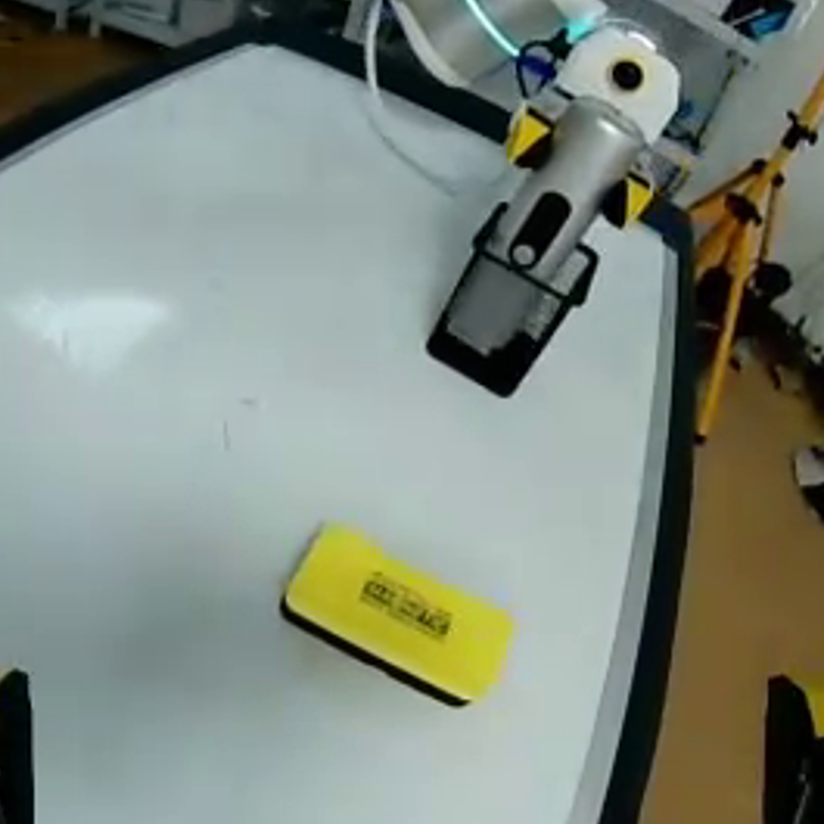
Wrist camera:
How long is the yellow eraser in actual size? Answer in a sentence.
My estimate is 0.111 m.
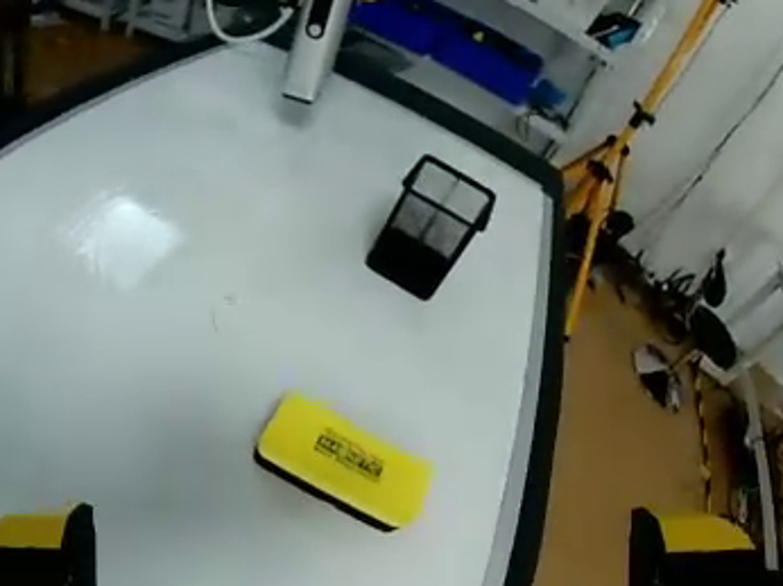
How long is the eraser in actual size? Answer in a sentence.
My estimate is 0.115 m.
